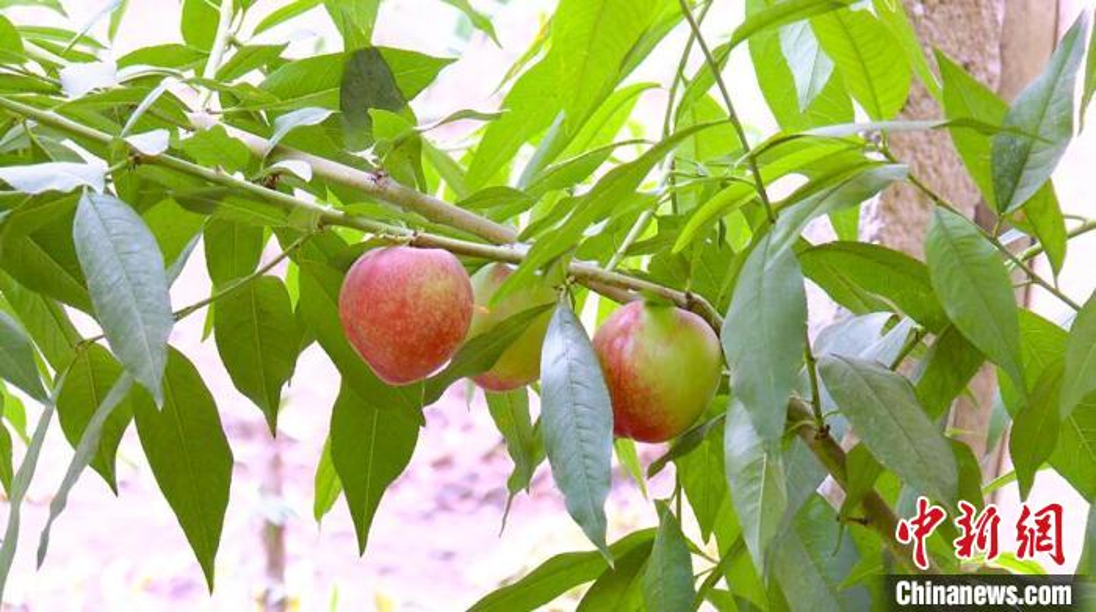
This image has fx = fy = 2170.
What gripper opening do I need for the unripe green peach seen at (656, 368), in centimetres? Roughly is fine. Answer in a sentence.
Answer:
For the unripe green peach seen at (656, 368), the width is 6cm.
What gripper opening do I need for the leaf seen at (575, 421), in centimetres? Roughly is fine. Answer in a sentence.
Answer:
For the leaf seen at (575, 421), the width is 3cm.
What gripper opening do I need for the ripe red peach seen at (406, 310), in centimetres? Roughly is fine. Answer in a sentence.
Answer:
For the ripe red peach seen at (406, 310), the width is 6cm.
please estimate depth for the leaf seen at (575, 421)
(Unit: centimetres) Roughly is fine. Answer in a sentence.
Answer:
Along the camera's viewing axis, the leaf seen at (575, 421) is 94cm out.
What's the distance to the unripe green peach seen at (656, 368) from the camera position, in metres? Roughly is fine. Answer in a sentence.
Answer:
From the lens, the unripe green peach seen at (656, 368) is about 0.99m away.
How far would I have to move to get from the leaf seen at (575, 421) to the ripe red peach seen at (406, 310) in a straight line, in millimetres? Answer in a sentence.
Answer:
Measured in 3D, the distance from the leaf seen at (575, 421) to the ripe red peach seen at (406, 310) is 94mm.
